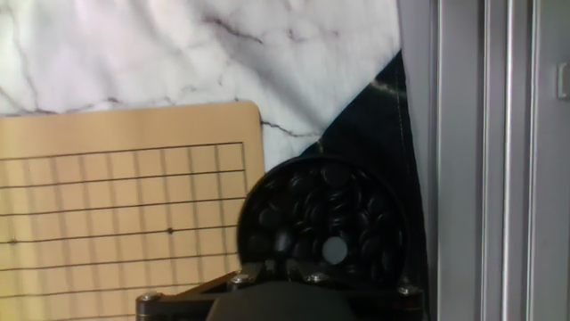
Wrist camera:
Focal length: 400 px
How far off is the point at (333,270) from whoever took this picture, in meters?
0.309 m, roughly.
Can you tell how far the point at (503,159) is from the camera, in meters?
I'd say 0.343 m.
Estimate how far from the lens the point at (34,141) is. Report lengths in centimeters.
About 33.8 cm.
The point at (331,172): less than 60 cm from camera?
yes
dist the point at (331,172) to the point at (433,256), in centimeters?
Roughly 12.6 cm in a straight line.
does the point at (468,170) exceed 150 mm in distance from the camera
yes
